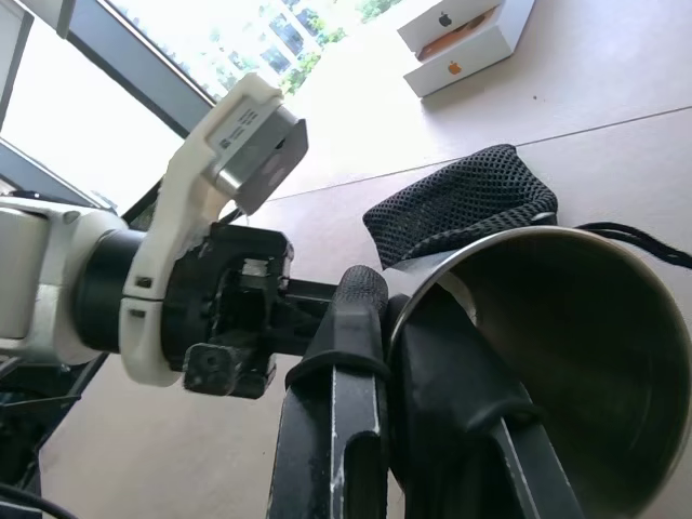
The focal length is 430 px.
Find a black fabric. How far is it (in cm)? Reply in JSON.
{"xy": [483, 195], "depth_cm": 23.5}
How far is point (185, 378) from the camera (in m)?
0.129
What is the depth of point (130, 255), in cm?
14.6
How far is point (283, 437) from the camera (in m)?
0.057
